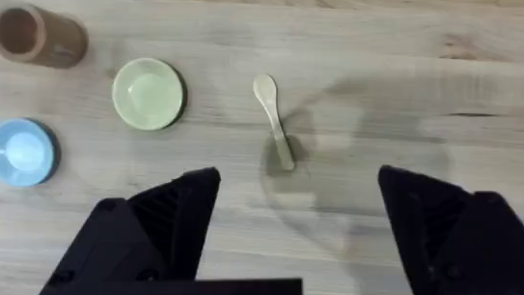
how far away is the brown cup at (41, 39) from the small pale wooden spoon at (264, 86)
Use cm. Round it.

around 22 cm

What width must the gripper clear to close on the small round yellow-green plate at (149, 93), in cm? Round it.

around 8 cm

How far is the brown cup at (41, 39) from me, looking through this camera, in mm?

around 344 mm

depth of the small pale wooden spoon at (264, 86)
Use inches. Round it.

around 15 in

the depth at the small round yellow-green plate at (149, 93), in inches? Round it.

around 16 in

